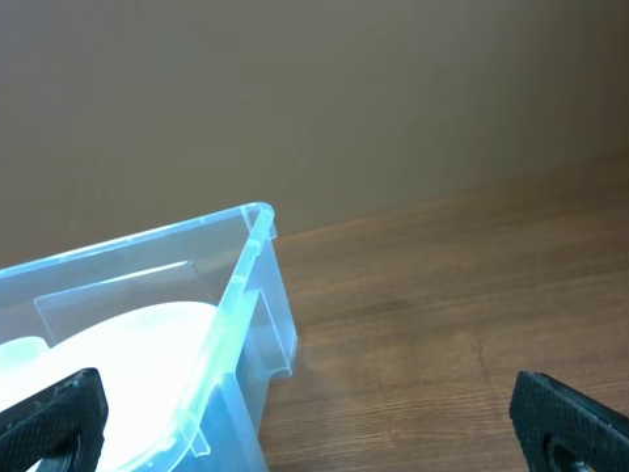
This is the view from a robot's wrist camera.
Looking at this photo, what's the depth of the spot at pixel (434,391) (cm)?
Looks like 31.3cm.

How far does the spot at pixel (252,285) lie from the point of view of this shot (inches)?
I'd say 12.2in.

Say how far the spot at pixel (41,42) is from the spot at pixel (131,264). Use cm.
approx 33.4cm

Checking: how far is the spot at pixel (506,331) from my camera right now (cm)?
That's 34.4cm.

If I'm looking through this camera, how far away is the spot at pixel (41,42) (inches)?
I'd say 21.0in.

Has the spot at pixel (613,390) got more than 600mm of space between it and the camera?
nope

